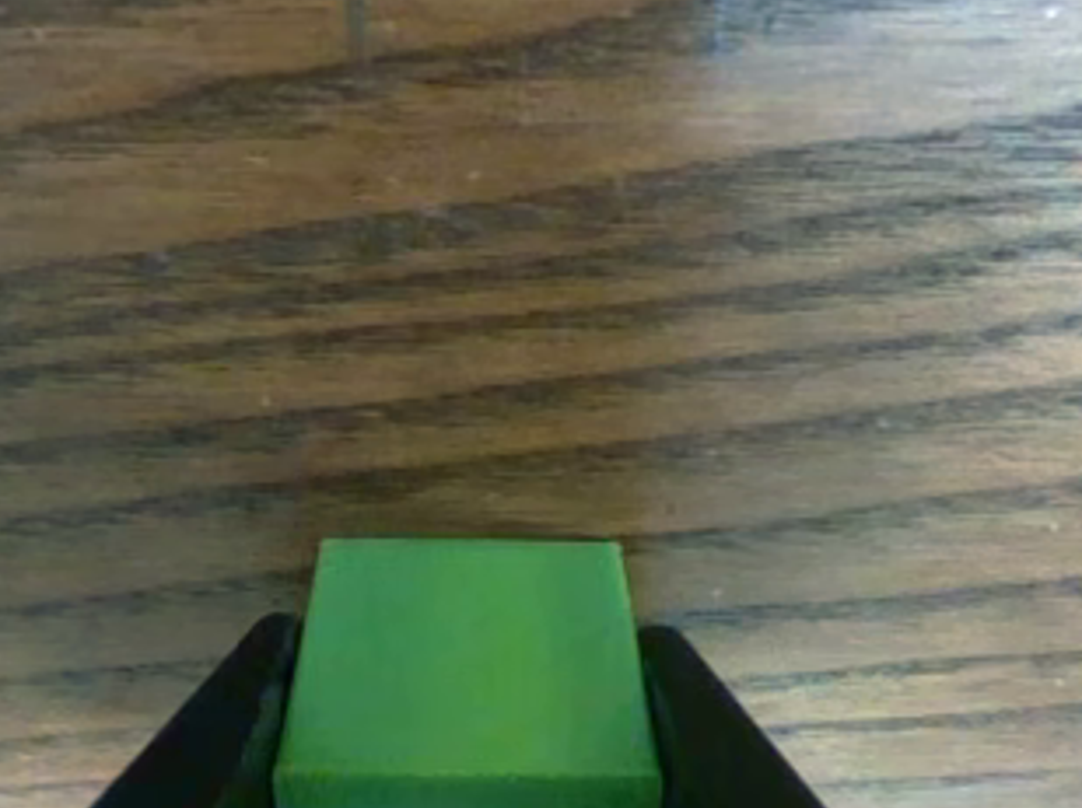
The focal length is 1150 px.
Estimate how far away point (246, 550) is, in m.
0.100
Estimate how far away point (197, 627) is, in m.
0.103
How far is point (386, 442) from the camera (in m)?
0.095
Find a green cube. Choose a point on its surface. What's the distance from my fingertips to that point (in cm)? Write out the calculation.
Where the fingertips would meet: at (460, 686), depth ~ 9.9 cm
Green cube: at (467, 764), depth ~ 7.4 cm
Forward = object depth - fingertip depth = 7.4 - 9.9 = -2.5 cm
Right of the fingertips ~ 0.0 cm
Down from the fingertips ~ -0.3 cm
Distance = sqrt(forward**2 + right**2 + down**2) = sqrt((-2.5)**2 + 0.0**2 + (-0.3)**2) = 2.5 cm
